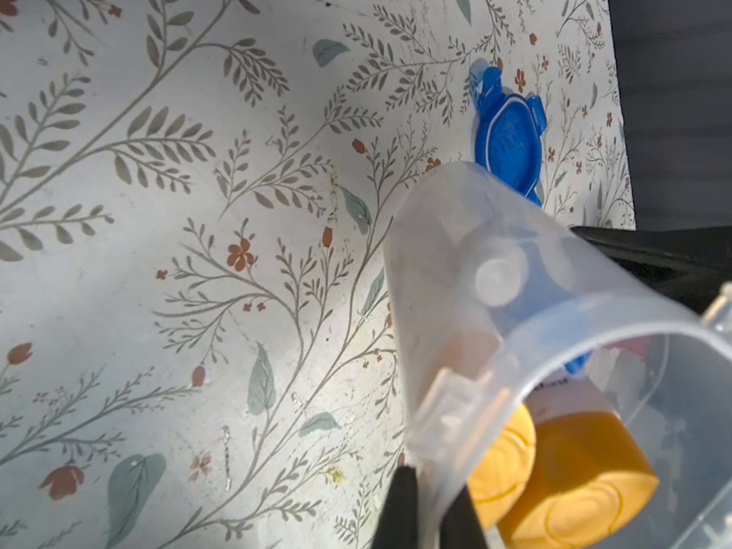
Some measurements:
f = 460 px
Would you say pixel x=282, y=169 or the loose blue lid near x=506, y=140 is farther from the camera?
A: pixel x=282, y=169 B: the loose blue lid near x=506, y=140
B
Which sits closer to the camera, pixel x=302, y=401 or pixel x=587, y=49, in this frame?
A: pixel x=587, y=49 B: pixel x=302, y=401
B
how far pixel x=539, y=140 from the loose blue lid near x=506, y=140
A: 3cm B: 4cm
B
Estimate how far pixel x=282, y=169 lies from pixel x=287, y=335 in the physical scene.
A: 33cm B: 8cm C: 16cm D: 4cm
B
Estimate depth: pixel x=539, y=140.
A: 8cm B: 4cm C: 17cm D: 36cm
D
